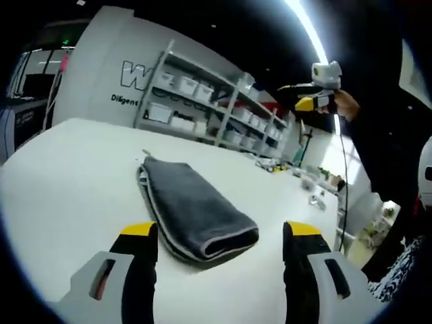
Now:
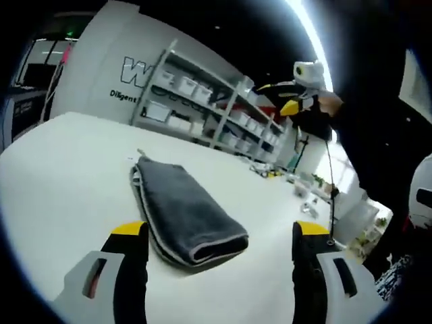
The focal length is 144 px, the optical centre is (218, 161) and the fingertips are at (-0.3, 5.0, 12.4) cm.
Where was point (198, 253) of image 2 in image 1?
[209, 248]
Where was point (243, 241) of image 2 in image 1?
[253, 234]
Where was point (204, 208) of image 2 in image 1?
[213, 204]
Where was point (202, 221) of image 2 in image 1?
[211, 215]
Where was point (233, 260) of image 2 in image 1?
[244, 254]
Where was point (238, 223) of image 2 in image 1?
[248, 217]
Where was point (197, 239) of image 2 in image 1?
[208, 234]
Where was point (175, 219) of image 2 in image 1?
[184, 215]
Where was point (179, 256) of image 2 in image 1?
[189, 252]
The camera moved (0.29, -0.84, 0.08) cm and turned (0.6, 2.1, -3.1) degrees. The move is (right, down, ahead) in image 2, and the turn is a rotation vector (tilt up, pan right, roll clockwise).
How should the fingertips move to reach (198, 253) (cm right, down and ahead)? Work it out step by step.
In image 1: (209, 248)
Lens distortion: too large to triangulate
Estimated depth ≈ 17.0 cm
Right of the camera ≈ -2.9 cm
Down from the camera ≈ 12.9 cm
From the fingertips = (right, down, depth) - fingertips = (-2.9, 12.9, 17.0) - (-0.3, 5.0, 12.4) = (-2.6, 7.9, 4.6) cm
Is that point where the fingertips would close? no
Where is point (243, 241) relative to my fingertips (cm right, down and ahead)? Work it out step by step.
In image 1: (253, 234)
Lens distortion: too large to triangulate
Estimated depth ≈ 24.1 cm
Right of the camera ≈ 4.7 cm
Down from the camera ≈ 15.3 cm
From the fingertips = (right, down, depth) - fingertips = (4.7, 15.3, 24.1) - (-0.3, 5.0, 12.4) = (5.0, 10.3, 11.7) cm
Is that point where the fingertips would close? no
